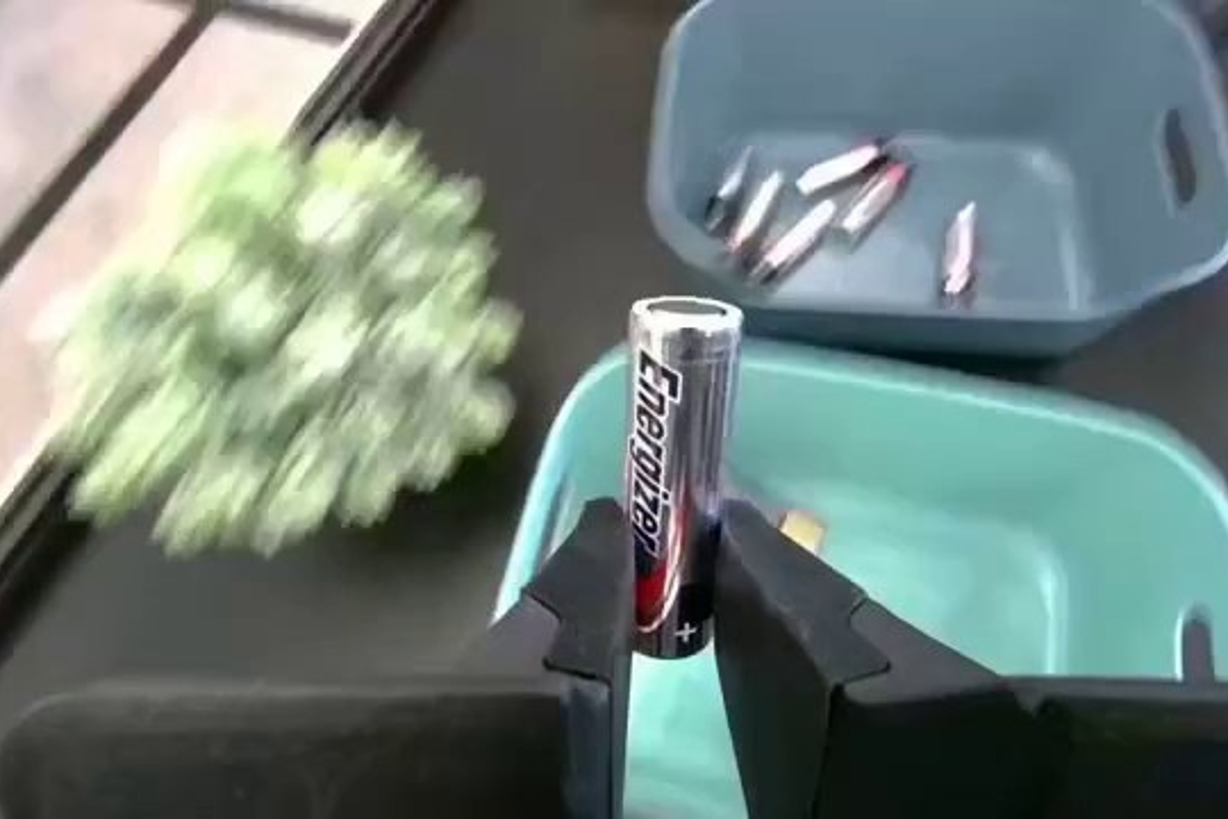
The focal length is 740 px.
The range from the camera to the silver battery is 9 centimetres.
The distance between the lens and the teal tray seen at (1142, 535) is 25 centimetres.
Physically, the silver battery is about 5 centimetres in length.
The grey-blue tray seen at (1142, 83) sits 31 centimetres from the camera.
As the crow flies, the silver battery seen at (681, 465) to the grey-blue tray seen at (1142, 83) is 34 centimetres.
